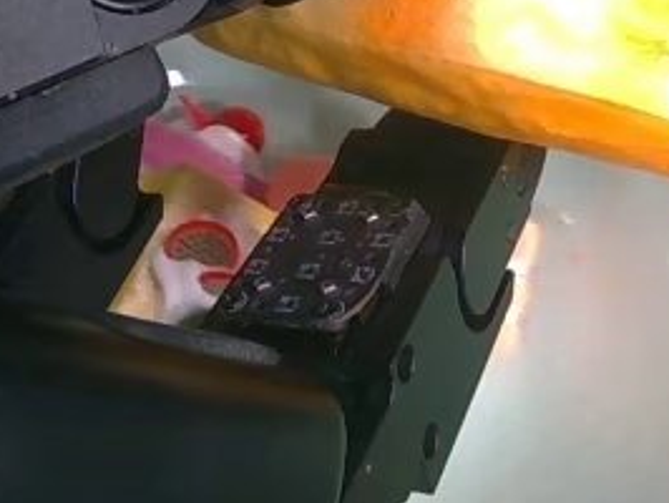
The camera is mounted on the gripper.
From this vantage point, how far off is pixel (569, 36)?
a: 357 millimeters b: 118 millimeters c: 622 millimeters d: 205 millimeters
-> b
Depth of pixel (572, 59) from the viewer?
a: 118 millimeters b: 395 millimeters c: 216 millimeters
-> a
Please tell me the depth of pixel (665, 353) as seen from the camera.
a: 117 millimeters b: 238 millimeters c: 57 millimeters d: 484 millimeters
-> b
